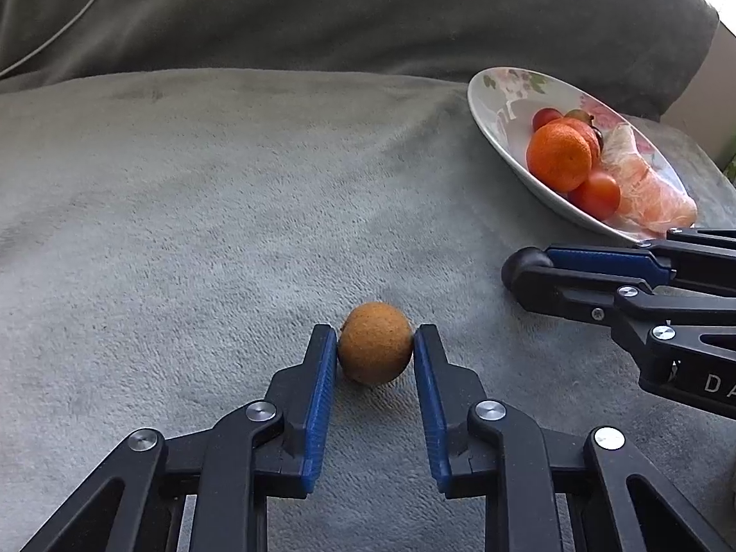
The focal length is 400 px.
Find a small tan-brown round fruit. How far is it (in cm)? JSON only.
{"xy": [374, 348], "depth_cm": 11.4}
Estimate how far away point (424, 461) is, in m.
0.111
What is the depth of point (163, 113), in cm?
19.3
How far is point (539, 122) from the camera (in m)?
0.254
